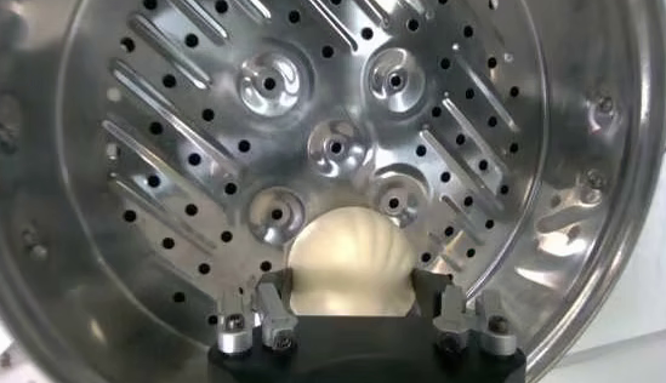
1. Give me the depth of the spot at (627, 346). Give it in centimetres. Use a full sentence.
The distance from the camera to the spot at (627, 346) is 52.4 centimetres.
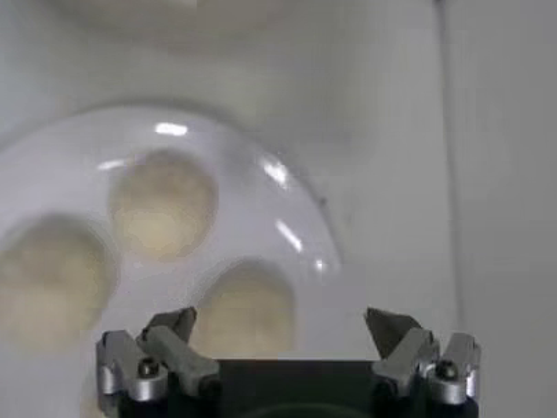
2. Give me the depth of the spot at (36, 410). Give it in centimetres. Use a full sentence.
The distance from the camera to the spot at (36, 410) is 29.9 centimetres.
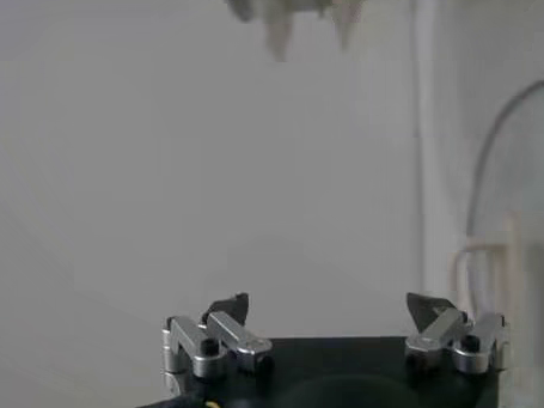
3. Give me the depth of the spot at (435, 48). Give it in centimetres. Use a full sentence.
The distance from the camera to the spot at (435, 48) is 50.2 centimetres.
